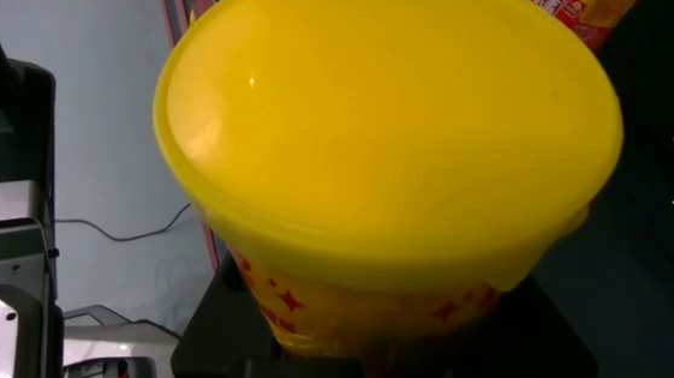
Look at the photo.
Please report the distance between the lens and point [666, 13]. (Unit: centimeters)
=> Around 30.9 cm.
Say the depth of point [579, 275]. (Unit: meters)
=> Depth: 0.301 m.
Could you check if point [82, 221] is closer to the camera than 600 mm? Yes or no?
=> no
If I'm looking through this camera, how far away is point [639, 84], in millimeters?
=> I'd say 332 mm.
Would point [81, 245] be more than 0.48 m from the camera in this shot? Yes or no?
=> yes
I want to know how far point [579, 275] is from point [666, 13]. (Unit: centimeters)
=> Looks like 21.1 cm.
